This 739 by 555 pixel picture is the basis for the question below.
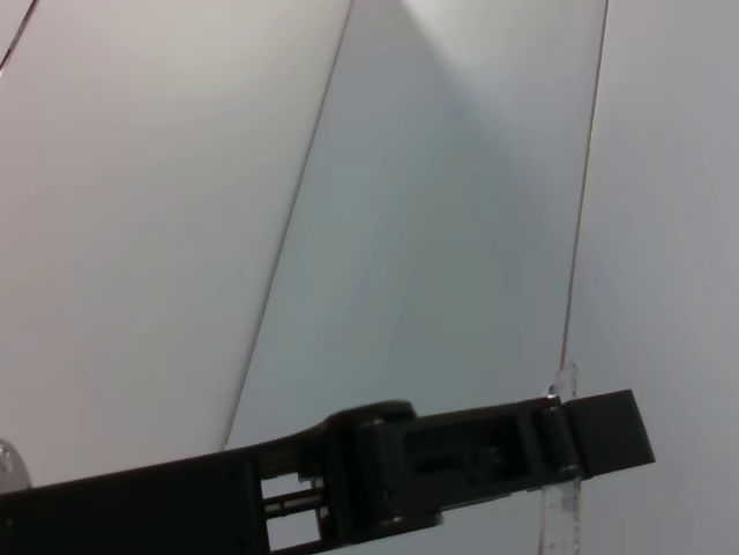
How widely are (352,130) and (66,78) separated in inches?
12.97

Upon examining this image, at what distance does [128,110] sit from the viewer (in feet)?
2.552

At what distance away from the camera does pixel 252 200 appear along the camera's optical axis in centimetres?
87.4

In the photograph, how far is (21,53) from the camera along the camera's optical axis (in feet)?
2.329

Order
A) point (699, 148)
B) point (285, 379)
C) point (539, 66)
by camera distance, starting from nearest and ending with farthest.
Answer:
point (699, 148) → point (539, 66) → point (285, 379)

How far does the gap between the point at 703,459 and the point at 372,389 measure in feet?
1.048

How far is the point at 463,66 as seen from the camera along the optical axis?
0.773 meters

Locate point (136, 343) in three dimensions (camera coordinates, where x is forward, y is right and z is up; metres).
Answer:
(0.758, -0.259, -0.070)

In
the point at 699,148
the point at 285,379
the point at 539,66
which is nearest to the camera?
the point at 699,148

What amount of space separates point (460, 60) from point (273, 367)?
0.409 m

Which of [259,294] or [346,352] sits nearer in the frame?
[346,352]

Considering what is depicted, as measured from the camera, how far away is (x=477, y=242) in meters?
0.663

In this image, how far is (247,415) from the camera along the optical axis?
80.9 centimetres

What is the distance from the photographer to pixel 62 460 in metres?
0.693

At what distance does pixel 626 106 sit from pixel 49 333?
1.915 feet

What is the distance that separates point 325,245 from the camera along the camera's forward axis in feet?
2.744

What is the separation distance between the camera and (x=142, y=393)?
2.480 ft

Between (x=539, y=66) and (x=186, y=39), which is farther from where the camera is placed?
(x=186, y=39)

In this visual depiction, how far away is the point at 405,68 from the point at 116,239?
39.2 centimetres

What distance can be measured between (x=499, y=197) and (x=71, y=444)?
0.486 metres

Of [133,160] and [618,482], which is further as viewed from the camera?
[133,160]

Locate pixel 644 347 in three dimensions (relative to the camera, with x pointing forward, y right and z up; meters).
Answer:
(0.513, 0.195, -0.050)

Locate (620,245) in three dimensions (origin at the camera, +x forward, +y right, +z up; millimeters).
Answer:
(559, 193, 27)
